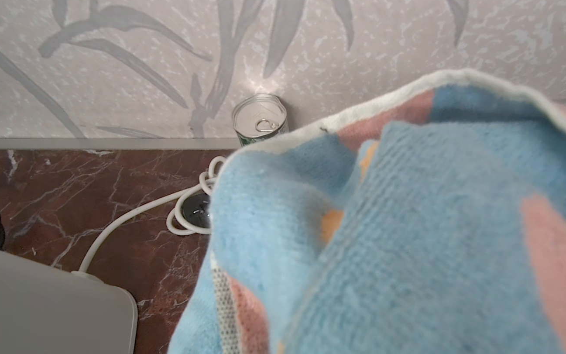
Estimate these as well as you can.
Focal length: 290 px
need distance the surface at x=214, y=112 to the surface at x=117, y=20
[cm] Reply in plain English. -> Roughly 14.6cm in a straight line.
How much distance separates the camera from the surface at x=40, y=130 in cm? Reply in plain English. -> Somewhere near 56.8cm.
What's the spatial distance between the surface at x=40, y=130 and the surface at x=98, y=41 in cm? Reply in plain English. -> Around 25.0cm, point to point.
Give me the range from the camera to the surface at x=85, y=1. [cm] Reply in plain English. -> I'd estimate 37.6cm.
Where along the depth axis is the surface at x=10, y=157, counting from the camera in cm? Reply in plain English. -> I'd estimate 54.3cm.
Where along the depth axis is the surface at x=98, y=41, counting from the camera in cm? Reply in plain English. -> Depth: 41.4cm.
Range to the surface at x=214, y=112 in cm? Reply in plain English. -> 48.1cm from the camera.
